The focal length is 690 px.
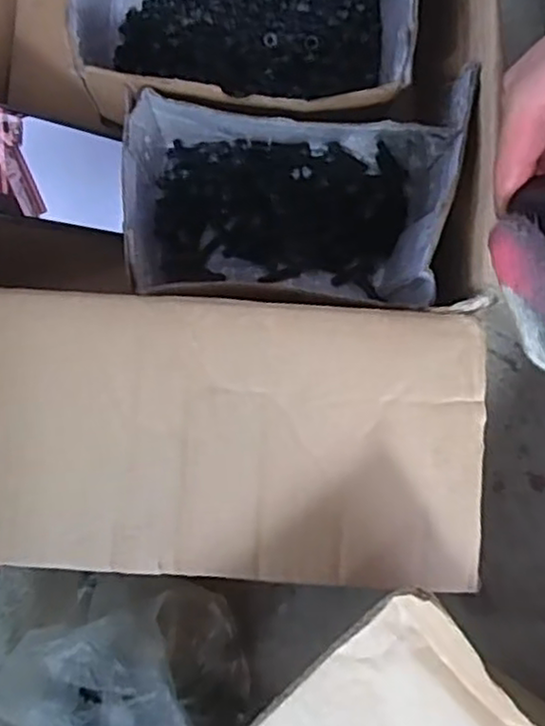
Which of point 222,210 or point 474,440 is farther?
point 222,210

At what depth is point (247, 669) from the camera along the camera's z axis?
0.47m

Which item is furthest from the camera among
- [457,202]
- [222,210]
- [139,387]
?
[222,210]

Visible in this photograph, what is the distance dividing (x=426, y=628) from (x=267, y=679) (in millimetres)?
204

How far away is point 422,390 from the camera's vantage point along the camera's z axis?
0.36 m

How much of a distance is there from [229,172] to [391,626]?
307 mm

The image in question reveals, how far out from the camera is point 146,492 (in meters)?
0.35

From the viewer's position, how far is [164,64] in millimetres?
458

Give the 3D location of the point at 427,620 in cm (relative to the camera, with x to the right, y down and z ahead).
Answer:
(6.0, 10.2, 30.9)

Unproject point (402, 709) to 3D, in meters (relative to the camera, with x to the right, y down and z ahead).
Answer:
(0.051, 0.142, 0.320)

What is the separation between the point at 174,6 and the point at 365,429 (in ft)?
1.11

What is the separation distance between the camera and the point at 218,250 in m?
0.48

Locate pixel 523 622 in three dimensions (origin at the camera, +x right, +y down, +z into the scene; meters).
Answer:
(0.161, 0.166, 0.509)

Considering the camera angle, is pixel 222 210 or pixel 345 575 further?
pixel 222 210

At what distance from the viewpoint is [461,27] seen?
420 mm

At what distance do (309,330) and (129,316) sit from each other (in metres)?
0.09

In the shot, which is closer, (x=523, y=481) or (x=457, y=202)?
(x=457, y=202)

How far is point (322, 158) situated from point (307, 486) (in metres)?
0.24

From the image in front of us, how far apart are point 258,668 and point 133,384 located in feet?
0.77

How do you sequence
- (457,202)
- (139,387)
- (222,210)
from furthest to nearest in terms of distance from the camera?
(222,210) → (457,202) → (139,387)

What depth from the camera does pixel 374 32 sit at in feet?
1.57

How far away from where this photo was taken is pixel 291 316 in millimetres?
354

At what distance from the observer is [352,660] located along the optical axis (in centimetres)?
30.6
